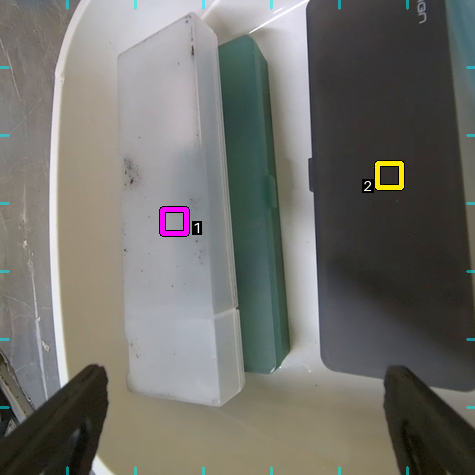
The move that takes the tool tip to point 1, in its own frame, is 0.040 meters to the left, 0.004 meters up and 0.094 meters forward.
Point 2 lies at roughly 0.149 meters from the camera.
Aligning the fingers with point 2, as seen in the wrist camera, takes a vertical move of 0.036 meters up.
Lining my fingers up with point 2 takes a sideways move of 0.074 meters to the right.
